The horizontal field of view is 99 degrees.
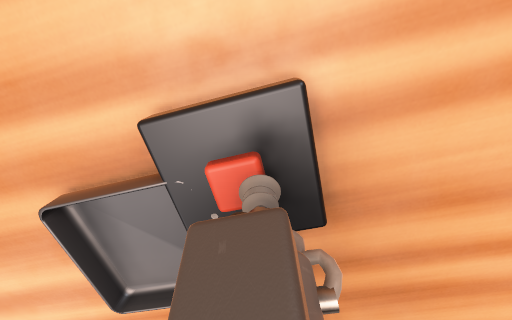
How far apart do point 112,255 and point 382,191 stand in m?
0.232

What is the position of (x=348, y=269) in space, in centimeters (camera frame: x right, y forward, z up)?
(8.2, 19.6, -9.7)

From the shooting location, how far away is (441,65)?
128mm

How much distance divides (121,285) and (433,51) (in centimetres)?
30.4

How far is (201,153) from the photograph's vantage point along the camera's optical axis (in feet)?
0.435

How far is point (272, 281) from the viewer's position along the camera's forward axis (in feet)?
0.166

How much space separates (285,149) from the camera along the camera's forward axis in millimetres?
129

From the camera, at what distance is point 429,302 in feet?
0.686

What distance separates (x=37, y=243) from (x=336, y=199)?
264mm

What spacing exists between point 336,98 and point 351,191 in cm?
7.0

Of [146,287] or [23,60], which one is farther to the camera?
[146,287]

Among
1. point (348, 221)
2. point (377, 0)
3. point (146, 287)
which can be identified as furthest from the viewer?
point (146, 287)

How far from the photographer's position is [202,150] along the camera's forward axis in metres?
0.132

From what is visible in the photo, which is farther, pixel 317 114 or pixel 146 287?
pixel 146 287

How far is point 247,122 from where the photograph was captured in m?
0.124

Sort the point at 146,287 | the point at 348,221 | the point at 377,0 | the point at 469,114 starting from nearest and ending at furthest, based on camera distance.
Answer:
1. the point at 377,0
2. the point at 469,114
3. the point at 348,221
4. the point at 146,287

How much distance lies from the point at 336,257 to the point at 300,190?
3.64 inches

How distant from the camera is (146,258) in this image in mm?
197

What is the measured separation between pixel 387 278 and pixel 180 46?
24.7 cm

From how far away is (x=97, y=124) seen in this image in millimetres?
151

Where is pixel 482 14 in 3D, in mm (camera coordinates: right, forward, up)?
(120, 117, 77)

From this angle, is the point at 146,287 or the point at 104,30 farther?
the point at 146,287

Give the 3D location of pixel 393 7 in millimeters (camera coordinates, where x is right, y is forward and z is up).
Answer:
(73, 118, 81)
